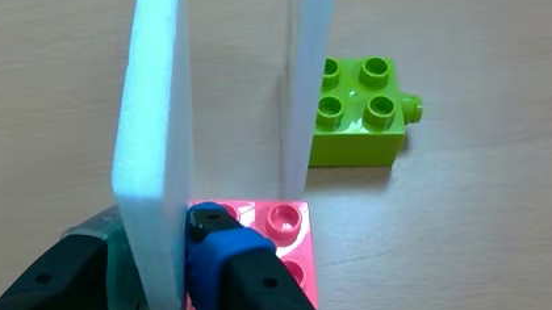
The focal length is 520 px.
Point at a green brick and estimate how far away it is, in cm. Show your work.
Location: (363, 117)
Edge pixels: (361, 166), (378, 58)
Span in the image = √((378 - 361)² + (166 - 58)²) = 109 px
Real span ≈ 3.7 cm
Depth = focal length · real span / span in the image = 520 · 3.7 / 109 = 17.7 cm
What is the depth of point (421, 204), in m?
0.17
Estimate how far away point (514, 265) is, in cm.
16.3
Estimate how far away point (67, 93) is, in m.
0.21
